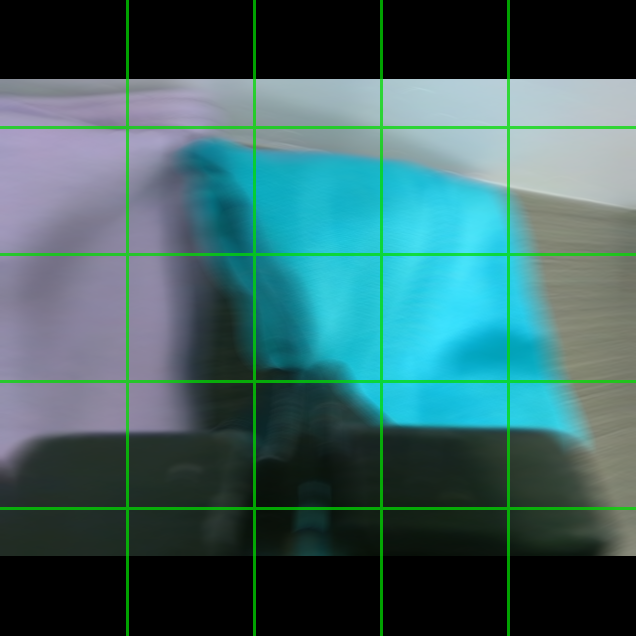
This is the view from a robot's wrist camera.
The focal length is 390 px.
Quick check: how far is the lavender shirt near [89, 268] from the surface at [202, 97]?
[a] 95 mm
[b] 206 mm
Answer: a
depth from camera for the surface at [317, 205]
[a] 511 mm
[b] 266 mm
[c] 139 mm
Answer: c
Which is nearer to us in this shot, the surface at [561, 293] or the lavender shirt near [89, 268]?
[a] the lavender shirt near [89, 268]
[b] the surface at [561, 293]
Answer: a
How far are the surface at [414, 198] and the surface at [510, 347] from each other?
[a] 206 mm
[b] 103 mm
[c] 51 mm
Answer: b
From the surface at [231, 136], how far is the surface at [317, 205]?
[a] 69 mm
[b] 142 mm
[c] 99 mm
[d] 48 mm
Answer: c
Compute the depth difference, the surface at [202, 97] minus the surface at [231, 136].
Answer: -30 mm
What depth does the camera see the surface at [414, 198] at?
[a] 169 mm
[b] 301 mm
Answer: a
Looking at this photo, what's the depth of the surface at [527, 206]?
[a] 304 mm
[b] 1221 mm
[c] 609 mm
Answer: a
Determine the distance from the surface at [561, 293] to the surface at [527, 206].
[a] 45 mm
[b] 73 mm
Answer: b
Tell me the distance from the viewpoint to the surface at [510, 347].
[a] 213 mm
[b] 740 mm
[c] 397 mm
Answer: a
